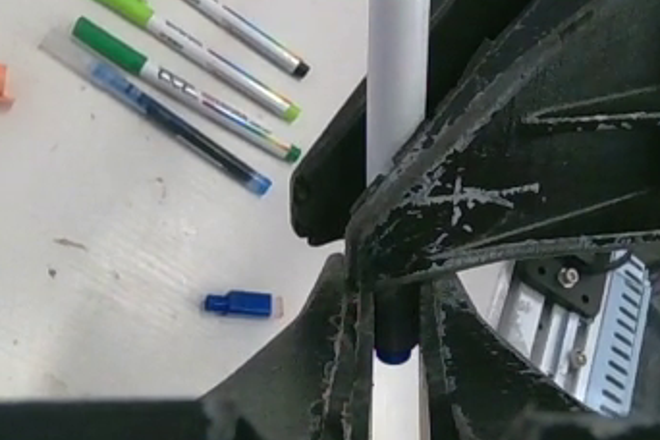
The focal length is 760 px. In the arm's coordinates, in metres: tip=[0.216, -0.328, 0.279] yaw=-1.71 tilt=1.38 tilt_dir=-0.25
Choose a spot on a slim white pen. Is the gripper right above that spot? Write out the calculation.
Slim white pen: pixel (396, 66)
Where the gripper would land: (400, 271)
Gap right in the picture ≈ -0.023 m
Gap up in the picture ≈ 0.016 m
Picture right, in the arm's axes = (cos(yaw), sin(yaw)) = (cos(-1.71), sin(-1.71)) = (-0.139, -0.990)
Picture up, in the arm's axes = (-sin(yaw), cos(yaw)) = (0.990, -0.139)
Move = gap right × picture right + gap up × picture up = -0.023 × (-0.139, -0.990) + 0.016 × (0.990, -0.139) = (0.019, 0.021) m
New position = tip + move = (0.216, -0.328) + (0.019, 0.021) = (0.235, -0.307) m
Distance to move = √(0.019² + 0.021²) = 0.028 m
Lined up (within 0.02 m)? 0.028 ≥ 0.02, so no
